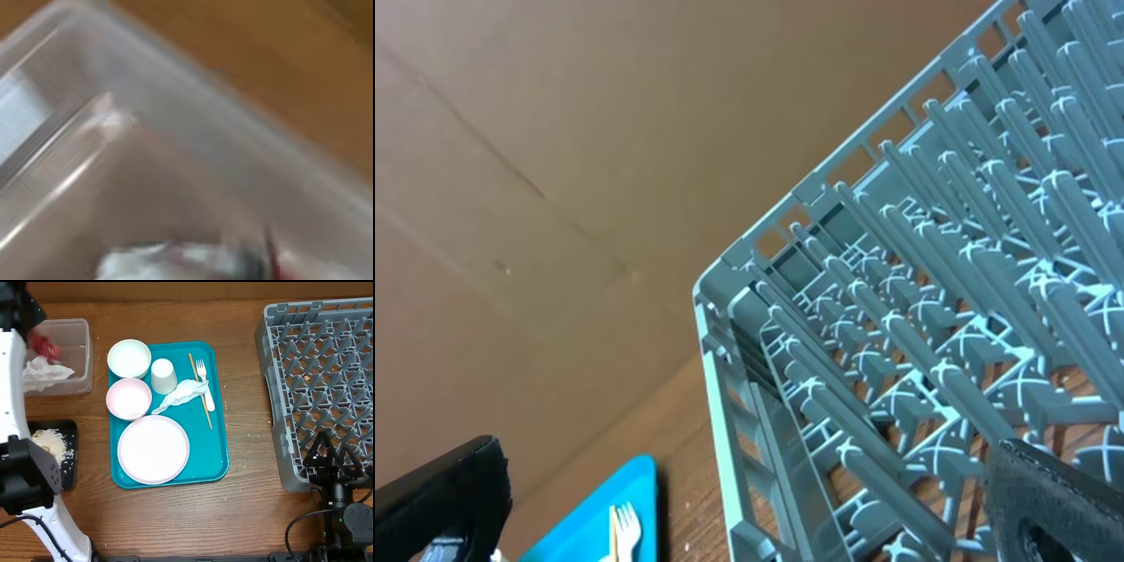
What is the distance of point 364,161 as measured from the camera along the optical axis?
0.363m

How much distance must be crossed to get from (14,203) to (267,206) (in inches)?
6.94

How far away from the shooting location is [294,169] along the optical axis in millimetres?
264

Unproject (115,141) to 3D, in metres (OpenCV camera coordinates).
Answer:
(-0.052, 0.002, 0.374)

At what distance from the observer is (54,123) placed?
1.216ft

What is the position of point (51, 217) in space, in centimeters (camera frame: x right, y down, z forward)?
(-9.4, 5.4, 35.2)

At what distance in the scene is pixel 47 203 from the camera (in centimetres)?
35.6

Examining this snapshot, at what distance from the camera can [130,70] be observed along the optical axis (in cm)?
32.0

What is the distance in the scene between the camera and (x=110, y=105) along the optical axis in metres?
0.384

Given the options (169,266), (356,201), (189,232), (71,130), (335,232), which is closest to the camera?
(356,201)

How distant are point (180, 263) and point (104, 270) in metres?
0.050

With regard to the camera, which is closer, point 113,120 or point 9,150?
point 9,150

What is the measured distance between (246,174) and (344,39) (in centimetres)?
16.3

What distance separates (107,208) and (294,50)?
7.49 inches

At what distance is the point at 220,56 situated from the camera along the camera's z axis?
1.312 ft

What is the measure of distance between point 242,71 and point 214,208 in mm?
112

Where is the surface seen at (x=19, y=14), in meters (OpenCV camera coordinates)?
(-0.134, -0.100, 0.418)

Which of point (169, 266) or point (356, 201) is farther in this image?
point (169, 266)

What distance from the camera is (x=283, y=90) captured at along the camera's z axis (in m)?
0.387

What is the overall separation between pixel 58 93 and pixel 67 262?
115 mm

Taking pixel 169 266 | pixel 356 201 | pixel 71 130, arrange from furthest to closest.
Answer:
pixel 71 130 > pixel 169 266 > pixel 356 201

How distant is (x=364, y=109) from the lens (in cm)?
37.9

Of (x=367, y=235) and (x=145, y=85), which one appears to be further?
(x=145, y=85)
